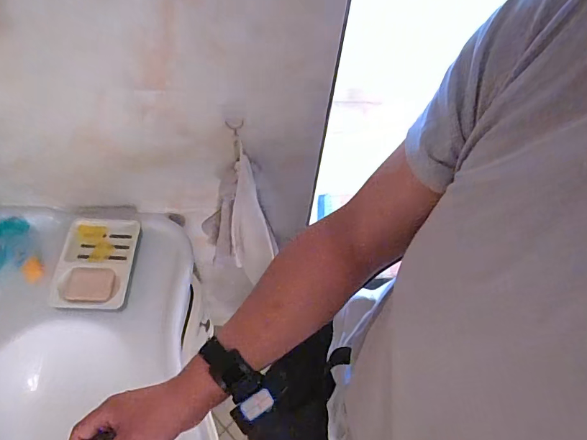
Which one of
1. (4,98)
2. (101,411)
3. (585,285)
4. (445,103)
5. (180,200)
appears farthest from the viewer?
(180,200)

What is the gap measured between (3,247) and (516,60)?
84.1cm

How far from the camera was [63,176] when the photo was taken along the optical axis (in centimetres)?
69.1

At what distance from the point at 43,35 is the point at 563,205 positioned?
21.65 inches

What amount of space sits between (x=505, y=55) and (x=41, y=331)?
763 mm

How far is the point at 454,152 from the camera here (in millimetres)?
284

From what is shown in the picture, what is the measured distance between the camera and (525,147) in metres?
0.229

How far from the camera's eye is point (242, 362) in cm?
42.7

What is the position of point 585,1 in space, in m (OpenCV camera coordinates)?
(0.149, -0.112, 0.210)

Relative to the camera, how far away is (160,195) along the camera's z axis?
758mm

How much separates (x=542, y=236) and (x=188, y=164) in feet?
1.855

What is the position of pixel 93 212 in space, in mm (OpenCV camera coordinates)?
(-400, -15, 785)

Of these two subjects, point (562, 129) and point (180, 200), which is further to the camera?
point (180, 200)

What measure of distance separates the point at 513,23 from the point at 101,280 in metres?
0.686

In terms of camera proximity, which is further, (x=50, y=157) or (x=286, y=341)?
(x=50, y=157)

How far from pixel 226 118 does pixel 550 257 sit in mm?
463

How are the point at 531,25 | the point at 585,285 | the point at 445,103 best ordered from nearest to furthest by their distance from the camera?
the point at 585,285 < the point at 531,25 < the point at 445,103

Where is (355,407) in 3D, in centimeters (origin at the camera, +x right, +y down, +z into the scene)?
(5.8, 17.8, 38.1)

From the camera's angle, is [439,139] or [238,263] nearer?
[439,139]

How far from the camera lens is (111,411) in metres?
0.418

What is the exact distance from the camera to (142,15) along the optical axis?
439 millimetres

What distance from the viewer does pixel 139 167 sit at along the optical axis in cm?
68.2

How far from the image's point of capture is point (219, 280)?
1.150 m
